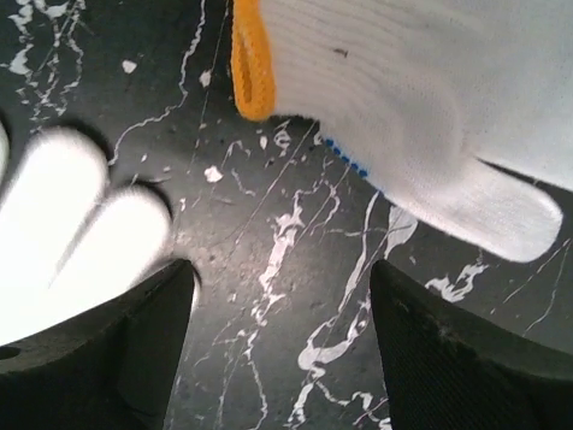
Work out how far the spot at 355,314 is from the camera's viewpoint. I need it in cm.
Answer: about 21.5 cm
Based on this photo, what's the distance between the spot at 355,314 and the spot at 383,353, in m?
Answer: about 0.085 m
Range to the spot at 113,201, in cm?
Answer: about 18.4 cm
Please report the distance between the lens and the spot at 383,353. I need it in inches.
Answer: about 5.1 in
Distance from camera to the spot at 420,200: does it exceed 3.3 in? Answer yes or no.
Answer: yes
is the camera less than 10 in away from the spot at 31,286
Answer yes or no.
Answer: yes
